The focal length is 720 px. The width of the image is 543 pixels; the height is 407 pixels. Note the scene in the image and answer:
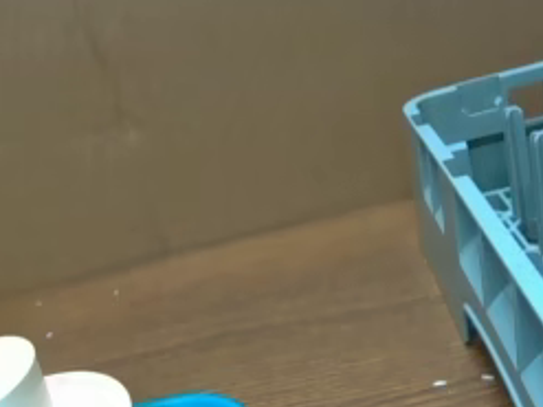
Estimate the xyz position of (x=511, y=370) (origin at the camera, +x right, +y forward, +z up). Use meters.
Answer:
(0.105, 0.322, -0.074)

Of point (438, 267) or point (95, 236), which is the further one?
point (95, 236)

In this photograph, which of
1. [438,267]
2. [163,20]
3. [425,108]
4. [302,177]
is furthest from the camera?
[302,177]

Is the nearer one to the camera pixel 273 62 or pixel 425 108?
pixel 425 108

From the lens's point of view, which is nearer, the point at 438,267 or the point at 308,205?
the point at 438,267

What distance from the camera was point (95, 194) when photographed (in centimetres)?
62.1

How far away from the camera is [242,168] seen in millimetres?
616

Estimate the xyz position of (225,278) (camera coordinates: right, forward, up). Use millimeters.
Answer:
(-39, 577, -61)

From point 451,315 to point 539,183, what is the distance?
95 millimetres

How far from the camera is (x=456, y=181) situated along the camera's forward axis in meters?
0.384

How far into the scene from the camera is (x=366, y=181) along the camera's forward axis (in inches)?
24.53

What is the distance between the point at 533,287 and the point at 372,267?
0.856ft

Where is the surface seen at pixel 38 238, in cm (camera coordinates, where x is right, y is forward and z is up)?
(-21.5, 63.7, -3.2)

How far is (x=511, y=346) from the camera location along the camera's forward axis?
315 millimetres

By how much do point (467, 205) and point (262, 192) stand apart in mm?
288

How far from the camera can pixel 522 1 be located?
57.2 centimetres

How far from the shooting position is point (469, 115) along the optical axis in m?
0.526

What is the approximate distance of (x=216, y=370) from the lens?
0.460 metres

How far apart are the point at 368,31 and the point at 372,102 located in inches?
2.20

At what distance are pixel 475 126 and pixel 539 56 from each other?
107mm

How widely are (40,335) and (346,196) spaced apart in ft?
0.933

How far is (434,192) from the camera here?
45.9cm

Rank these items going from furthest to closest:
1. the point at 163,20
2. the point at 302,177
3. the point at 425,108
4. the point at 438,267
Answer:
the point at 302,177
the point at 163,20
the point at 425,108
the point at 438,267
